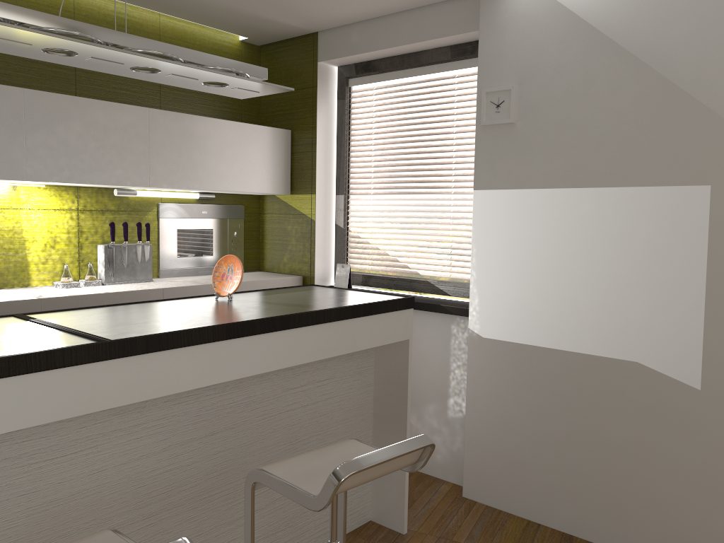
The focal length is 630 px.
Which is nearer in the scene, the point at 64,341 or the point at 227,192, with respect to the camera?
the point at 64,341

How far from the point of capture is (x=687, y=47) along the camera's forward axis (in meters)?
2.56

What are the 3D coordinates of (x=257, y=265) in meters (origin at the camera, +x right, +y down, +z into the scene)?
(-0.75, -0.04, 4.52)

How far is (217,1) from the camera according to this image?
11.4ft

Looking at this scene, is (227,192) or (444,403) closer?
(444,403)

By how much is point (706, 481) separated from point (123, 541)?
2.30m

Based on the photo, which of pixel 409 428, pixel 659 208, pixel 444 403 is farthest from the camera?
pixel 444 403

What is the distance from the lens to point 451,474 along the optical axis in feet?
11.7

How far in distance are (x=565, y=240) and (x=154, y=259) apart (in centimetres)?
243

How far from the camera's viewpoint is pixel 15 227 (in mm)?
3259

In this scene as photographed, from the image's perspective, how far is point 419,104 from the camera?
149 inches

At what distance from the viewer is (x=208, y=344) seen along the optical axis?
203cm

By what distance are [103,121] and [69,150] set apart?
24 centimetres

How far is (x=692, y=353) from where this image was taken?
2.61 metres

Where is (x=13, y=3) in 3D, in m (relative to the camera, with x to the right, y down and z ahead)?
(-1.76, -1.36, 3.17)

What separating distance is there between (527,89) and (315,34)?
1638mm

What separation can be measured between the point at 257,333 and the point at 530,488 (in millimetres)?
1755

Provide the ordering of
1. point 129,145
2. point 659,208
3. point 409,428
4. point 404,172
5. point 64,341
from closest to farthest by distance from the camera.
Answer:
point 64,341
point 659,208
point 409,428
point 129,145
point 404,172

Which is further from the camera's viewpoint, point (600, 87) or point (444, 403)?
point (444, 403)

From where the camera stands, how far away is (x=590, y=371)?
2.89 meters

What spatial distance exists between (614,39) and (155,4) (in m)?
2.47

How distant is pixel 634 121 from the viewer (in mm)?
2707

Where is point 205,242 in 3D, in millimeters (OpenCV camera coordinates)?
(-1035, -194, 4145)
